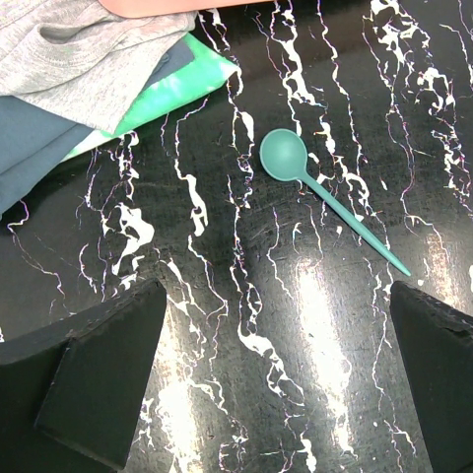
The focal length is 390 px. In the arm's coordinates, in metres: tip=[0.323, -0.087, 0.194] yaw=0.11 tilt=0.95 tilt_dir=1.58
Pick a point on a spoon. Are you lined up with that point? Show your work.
Spoon: at (282, 148)
Going straight down, the gripper lands at: (250, 279)
Error right in the picture ≈ 0.023 m
Error up in the picture ≈ 0.112 m
Picture right, in the arm's axes = (cos(yaw), sin(yaw)) = (cos(0.11), sin(0.11)) = (0.994, 0.110)
Picture up, in the arm's axes = (-sin(yaw), cos(yaw)) = (-0.110, 0.994)
Move = error right * picture right + error up * picture up = 0.023 * (0.994, 0.110) + 0.112 * (-0.110, 0.994) = (0.011, 0.114) m
New position = tip + move = (0.323, -0.087) + (0.011, 0.114) = (0.334, 0.027) m
Distance to move = sqrt(0.011^2 + 0.114^2) = 0.115 m
Lined up (within 0.02 m)? 0.115 >= 0.02, so no
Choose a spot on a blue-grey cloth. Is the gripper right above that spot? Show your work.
Blue-grey cloth: at (18, 140)
Going straight down, the gripper lands at: (250, 279)
Error right in the picture ≈ -0.170 m
Error up in the picture ≈ 0.098 m
Picture right, in the arm's axes = (cos(yaw), sin(yaw)) = (cos(0.11), sin(0.11)) = (0.994, 0.110)
Picture up, in the arm's axes = (-sin(yaw), cos(yaw)) = (-0.110, 0.994)
Move = error right * picture right + error up * picture up = -0.170 * (0.994, 0.110) + 0.098 * (-0.110, 0.994) = (-0.180, 0.079) m
New position = tip + move = (0.323, -0.087) + (-0.180, 0.079) = (0.143, -0.008) m
Distance to move = sqrt((-0.180)^2 + 0.079^2) = 0.197 m
Lined up (within 0.02 m)? 0.197 >= 0.02, so no
